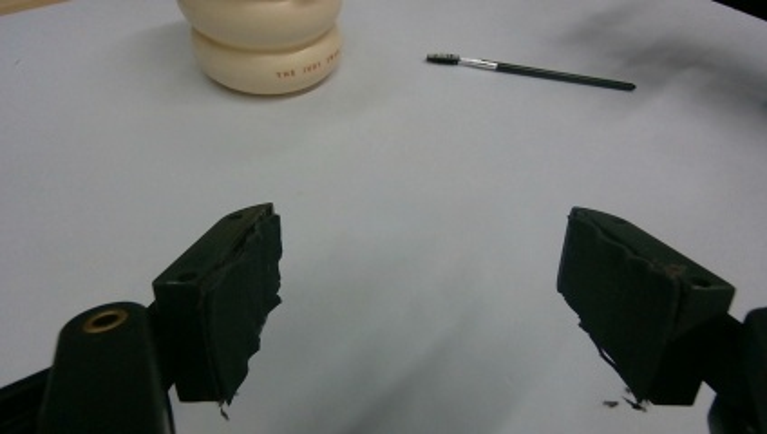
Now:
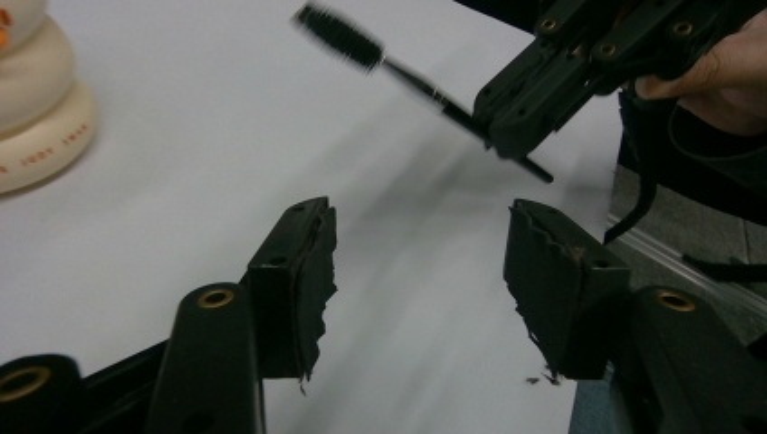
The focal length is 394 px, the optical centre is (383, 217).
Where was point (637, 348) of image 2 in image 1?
on the gripper
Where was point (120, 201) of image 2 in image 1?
[355, 110]
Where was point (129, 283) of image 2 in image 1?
[365, 164]
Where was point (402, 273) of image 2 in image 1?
[583, 198]
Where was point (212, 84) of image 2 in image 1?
[416, 33]
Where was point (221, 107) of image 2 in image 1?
[425, 51]
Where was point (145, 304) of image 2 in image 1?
[377, 181]
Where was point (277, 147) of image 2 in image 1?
[472, 86]
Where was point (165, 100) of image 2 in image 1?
[382, 42]
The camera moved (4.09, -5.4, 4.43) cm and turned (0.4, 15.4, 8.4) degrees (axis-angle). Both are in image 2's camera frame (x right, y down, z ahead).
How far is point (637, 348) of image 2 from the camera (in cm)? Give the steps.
Match in image 1: it moves with the camera, so can't triangulate
Depth ≈ 6.4 cm
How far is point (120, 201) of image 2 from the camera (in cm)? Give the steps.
Match in image 1: (355, 110)
Lens distortion: small
Without the rotation = (355, 110) rotated by (-0.4, -15.4, -8.4) degrees = (228, 120)
Shift in x = 228 − 120 = 108 px
Pixels from centre = 228 − 383 = -155 px
Depth = (focal length × move right − pixels from centre × move ahead) / shift = (394 × 4.09 − (-155) × 4.43) / 108 = (1611.46 − (-686.65)) / 108 = 2298.11 / 108 = 21.3 cm
